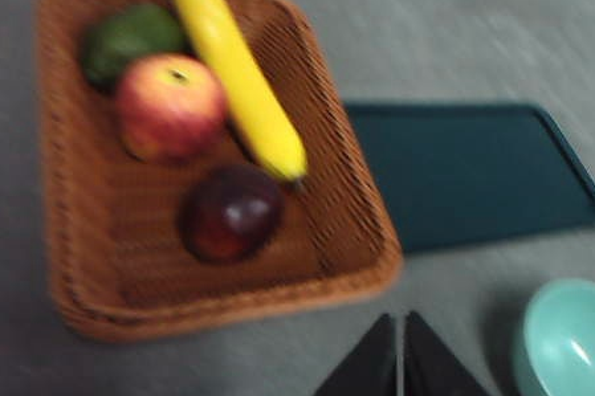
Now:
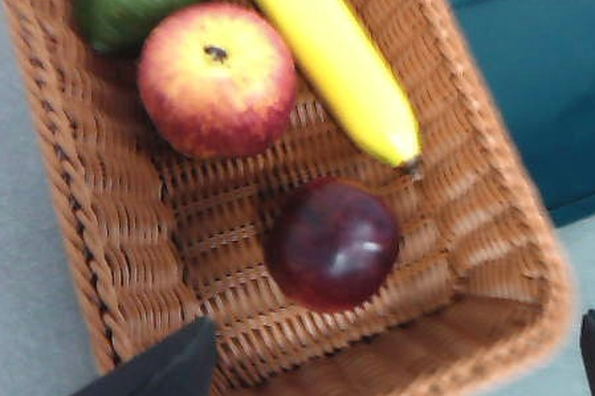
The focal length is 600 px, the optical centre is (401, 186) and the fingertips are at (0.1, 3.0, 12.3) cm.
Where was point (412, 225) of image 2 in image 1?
[295, 232]
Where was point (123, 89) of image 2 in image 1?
[99, 112]
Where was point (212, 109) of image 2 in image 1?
[166, 107]
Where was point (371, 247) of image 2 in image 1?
[257, 205]
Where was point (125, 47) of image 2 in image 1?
[109, 79]
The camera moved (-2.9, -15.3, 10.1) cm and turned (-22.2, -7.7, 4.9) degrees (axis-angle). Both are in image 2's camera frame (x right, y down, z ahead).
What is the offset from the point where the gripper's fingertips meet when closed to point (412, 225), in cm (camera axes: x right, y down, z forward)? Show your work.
In image 1: (295, 232)
Lens distortion: small
Corrected for the turn = (295, 232) rotated by (22.2, 7.7, -4.9) degrees = (369, 0)
Parallax in y = 0 − 225 = -225 px
Pixels from centre = 0 − 186 = -186 px
Depth = (focal length × move down − pixels from centre × move ahead) ÷ parallax = (600 × (-15.3) − (-186) × 10.1) ÷ (-225) = (-9180 − (-1878.6)) ÷ (-225) = -7301.4 ÷ (-225) = 32.5 cm
Right of the camera = (x − centre x) × depth ÷ focal length = (412 − 401) × 32.5 ÷ 600 = 0.6 cm
Down from the camera = (y − centre y) × depth ÷ focal length = (225 − 186) × 32.5 ÷ 600 = 2.1 cm
From the fingertips = (right, down, depth) − fingertips = (0.6, 2.1, 32.5) − (0.1, 3.0, 12.3) = (0.5, -0.9, 20.2) cm
Between the fingers? no
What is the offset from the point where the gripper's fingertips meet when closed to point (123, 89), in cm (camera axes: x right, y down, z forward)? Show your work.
In image 1: (99, 112)
Lens distortion: small
Corrected for the turn = (99, 112) rotated by (22.2, 7.7, -4.9) degrees = (149, -110)
Parallax in y = -110 − 89 = -199 px
Pixels from centre = -110 − 186 = -296 px
Depth = (focal length × move down − pixels from centre × move ahead) ÷ parallax = (600 × (-15.3) − (-296) × 10.1) ÷ (-199) = (-9180 − (-2989.6)) ÷ (-199) = -6190.4 ÷ (-199) = 31.1 cm
Right of the camera = (x − centre x) × depth ÷ focal length = (123 − 401) × 31.1 ÷ 600 = -14.4 cm
Down from the camera = (y − centre y) × depth ÷ focal length = (89 − 186) × 31.1 ÷ 600 = -5.0 cm
From the fingertips = (right, down, depth) − fingertips = (-14.4, -5.0, 31.1) − (0.1, 3.0, 12.3) = (-14.5, -8.0, 18.8) cm
Between the fingers? no
